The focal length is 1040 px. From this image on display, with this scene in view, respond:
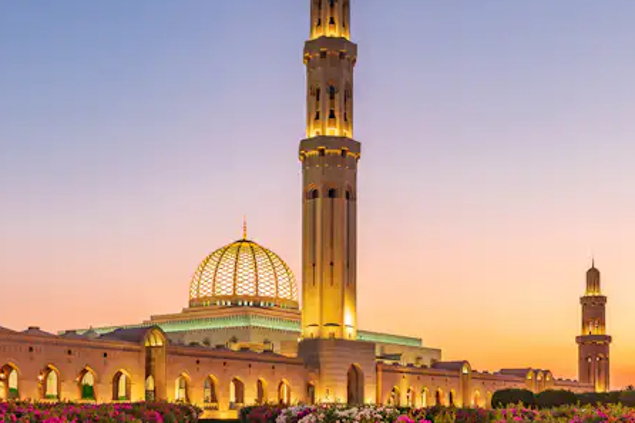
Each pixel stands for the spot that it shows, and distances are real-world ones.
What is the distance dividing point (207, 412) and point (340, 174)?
18.5 m

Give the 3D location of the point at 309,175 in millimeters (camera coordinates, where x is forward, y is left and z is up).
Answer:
(68845, 522, 2369)

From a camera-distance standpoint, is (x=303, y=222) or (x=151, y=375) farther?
(x=303, y=222)

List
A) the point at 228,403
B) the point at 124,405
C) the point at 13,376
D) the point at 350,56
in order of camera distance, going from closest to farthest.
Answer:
the point at 124,405
the point at 13,376
the point at 228,403
the point at 350,56

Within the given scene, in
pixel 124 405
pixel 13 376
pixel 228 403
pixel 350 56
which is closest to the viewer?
pixel 124 405

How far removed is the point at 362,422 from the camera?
1385 cm

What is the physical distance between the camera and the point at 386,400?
73.2 m

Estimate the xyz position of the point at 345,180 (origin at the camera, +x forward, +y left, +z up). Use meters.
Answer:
(68.23, -1.82, 2.07)

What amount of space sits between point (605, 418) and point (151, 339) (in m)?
41.9

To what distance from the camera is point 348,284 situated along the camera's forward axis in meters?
68.5

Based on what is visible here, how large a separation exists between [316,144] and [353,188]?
3.93 m

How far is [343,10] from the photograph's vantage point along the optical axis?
7248 centimetres

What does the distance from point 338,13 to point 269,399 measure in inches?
1060

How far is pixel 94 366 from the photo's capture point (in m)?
51.5

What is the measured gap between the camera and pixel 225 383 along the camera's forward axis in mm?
60301

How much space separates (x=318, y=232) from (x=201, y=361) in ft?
44.6

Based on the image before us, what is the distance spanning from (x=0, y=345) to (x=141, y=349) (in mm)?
10099

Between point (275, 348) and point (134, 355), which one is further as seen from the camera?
point (275, 348)

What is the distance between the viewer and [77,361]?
5057cm

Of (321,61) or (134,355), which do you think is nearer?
(134,355)

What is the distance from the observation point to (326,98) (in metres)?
69.5

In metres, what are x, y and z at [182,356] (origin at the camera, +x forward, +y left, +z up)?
(57.07, 7.39, -7.97)

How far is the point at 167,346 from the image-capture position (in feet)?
183
